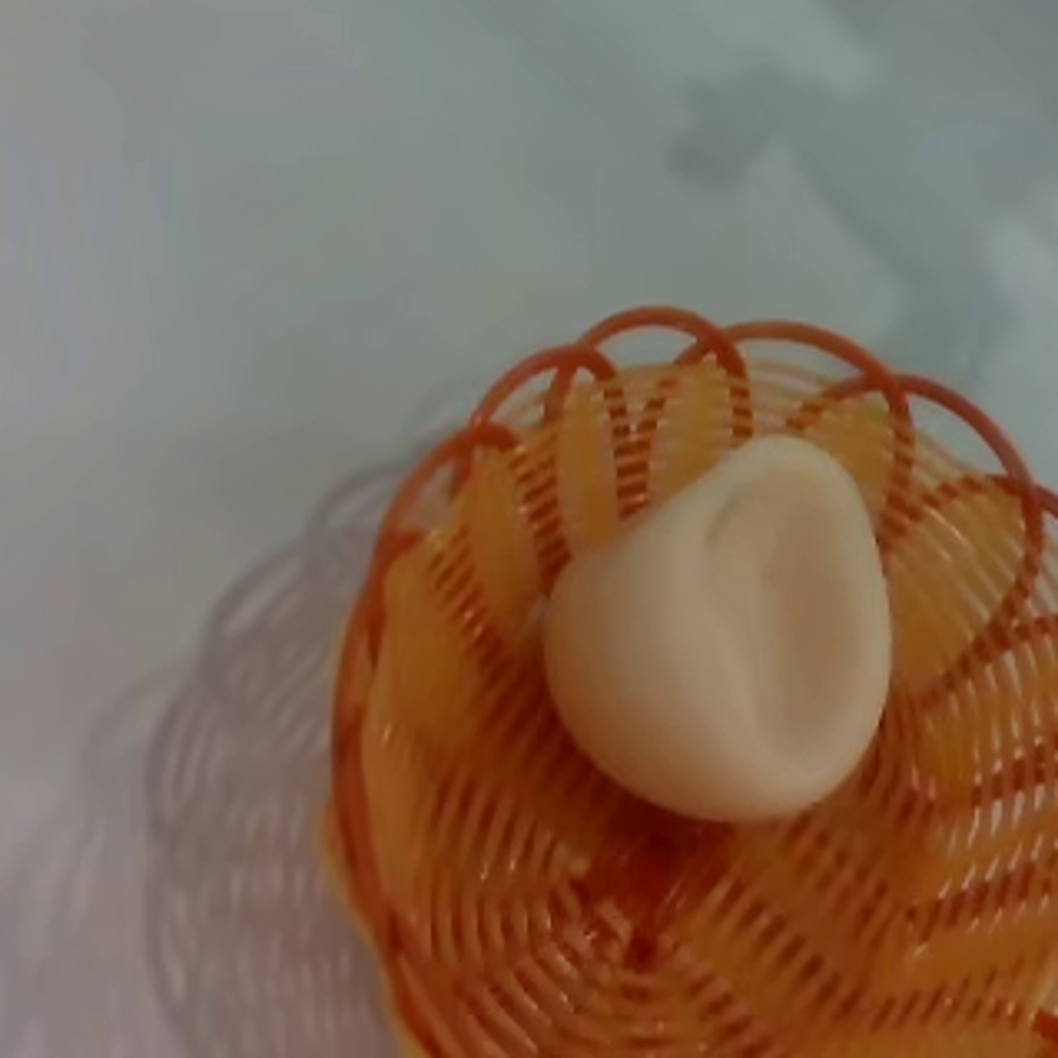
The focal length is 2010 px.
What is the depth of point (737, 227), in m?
0.452
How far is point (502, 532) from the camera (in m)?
0.350
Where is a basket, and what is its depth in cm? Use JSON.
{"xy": [976, 923], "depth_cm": 33.7}
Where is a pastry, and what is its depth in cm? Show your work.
Pixel: (718, 631)
Edge pixels: (592, 755), (876, 554)
Apparent size = sqrt((876 - 592)^2 + (755 - 554)^2) = 348 px
Actual size ≈ 6.0 cm
Depth = focal length * actual size / apparent size = 2010 * 6.0 / 348 = 34.7 cm
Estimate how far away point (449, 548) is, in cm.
33.8
